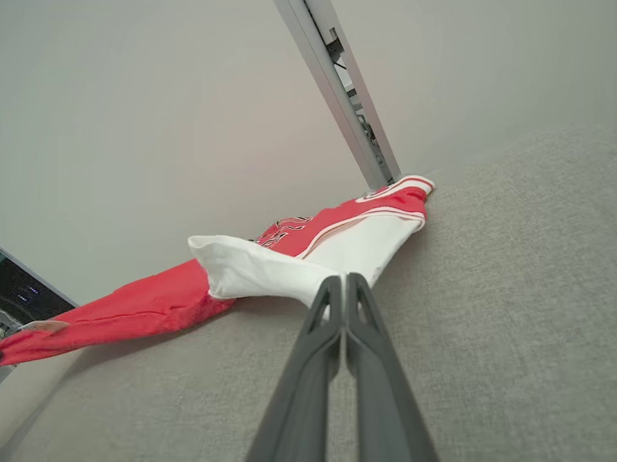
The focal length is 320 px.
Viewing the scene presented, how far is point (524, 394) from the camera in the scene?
111mm

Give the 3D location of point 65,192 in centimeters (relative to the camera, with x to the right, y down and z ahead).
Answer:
(-55.6, -8.8, 77.9)

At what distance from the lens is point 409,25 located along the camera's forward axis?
1.527 feet

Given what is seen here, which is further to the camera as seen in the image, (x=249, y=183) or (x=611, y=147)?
(x=249, y=183)

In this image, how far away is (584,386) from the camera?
0.10 metres

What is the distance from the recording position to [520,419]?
0.344 feet

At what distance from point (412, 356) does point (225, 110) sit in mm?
558

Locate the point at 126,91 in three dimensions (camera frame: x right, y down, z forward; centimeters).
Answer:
(-32.5, -25.0, 61.4)

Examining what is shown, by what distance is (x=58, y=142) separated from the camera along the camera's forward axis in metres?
0.71

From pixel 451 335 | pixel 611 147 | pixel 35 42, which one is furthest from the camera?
pixel 35 42

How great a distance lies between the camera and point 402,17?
46.2 cm

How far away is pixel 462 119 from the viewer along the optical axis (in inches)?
20.27

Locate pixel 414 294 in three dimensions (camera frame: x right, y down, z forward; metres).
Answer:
(0.064, 0.038, 0.185)

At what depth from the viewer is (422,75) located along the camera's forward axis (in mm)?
496

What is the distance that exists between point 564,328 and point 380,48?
19.15 inches

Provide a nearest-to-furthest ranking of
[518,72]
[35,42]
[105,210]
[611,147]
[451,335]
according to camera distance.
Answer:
1. [451,335]
2. [611,147]
3. [518,72]
4. [35,42]
5. [105,210]

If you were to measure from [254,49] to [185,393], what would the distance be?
50.5cm

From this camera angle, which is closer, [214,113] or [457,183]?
[457,183]

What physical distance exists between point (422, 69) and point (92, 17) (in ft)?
1.77

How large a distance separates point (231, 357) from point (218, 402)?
3.6 cm

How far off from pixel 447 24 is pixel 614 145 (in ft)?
1.13

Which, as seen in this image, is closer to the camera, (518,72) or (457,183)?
(457,183)

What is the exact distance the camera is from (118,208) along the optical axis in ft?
2.54
